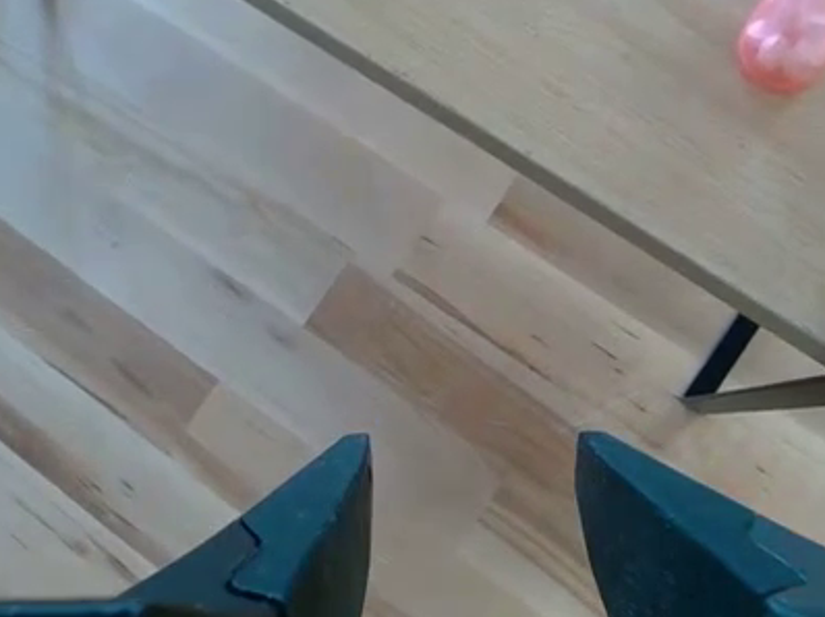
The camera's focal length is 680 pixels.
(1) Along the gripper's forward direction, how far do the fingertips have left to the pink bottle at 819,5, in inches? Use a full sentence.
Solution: The gripper's remaining advance to be level with the pink bottle at 819,5 is 3 inches.
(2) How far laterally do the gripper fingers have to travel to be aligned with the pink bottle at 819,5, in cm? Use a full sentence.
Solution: The horizontal offset in the image from the tool tip to the pink bottle at 819,5 is 8 centimeters to the right.
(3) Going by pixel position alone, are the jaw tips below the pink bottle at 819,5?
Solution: Yes.
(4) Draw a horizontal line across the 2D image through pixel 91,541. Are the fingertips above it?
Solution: Yes.
